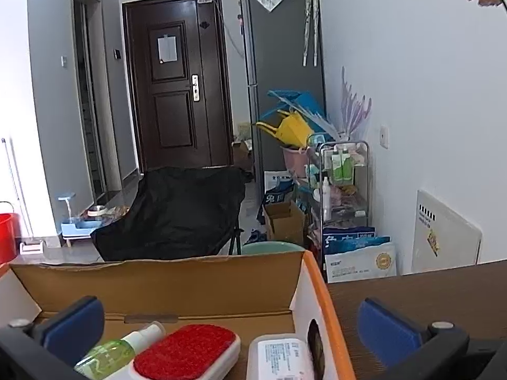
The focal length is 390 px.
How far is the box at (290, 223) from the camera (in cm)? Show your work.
Real size ≈ 21.1 cm
Endpoints: (266, 223), (304, 223)
Size in the image = 304 - 266 = 38 px
Depth = focal length × real size / size in the image = 390 × 21.1 / 38 = 216.6 cm
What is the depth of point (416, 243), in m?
1.291
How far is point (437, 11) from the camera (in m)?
0.953
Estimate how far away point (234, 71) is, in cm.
428.4
